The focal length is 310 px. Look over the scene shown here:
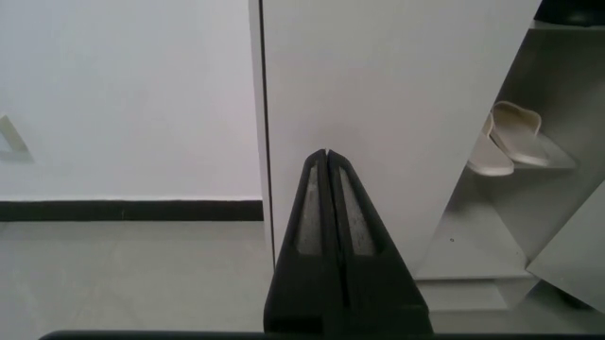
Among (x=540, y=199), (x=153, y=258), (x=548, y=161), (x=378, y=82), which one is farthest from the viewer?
(x=153, y=258)

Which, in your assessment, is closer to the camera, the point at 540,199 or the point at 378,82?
the point at 378,82

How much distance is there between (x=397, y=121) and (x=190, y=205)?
0.581 metres

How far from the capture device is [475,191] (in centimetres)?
70.1

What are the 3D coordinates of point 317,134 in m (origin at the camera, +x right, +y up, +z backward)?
(0.016, 0.040, -0.321)

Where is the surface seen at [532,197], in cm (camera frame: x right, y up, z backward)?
(41.1, -4.3, -55.0)

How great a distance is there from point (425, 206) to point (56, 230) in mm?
849

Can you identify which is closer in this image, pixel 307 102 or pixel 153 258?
pixel 307 102

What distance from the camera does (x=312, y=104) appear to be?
299 mm

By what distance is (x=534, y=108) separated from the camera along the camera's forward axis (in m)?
0.549

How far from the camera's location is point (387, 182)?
0.369 metres

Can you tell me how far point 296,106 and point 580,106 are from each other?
0.449 meters

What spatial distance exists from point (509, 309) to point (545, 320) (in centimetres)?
8.4

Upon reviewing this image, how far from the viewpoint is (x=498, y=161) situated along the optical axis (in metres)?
0.433

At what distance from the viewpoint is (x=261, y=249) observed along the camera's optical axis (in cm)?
72.3

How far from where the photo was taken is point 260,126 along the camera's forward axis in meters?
0.308

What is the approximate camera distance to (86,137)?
636 mm

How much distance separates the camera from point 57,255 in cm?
70.7

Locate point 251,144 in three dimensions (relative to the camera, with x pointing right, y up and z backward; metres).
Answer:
(-0.104, 0.062, -0.649)

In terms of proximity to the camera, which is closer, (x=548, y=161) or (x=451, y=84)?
(x=451, y=84)

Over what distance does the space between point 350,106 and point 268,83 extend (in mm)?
81

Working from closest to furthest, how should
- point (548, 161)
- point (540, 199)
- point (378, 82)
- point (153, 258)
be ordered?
point (378, 82), point (548, 161), point (540, 199), point (153, 258)

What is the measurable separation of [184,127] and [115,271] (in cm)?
35.7
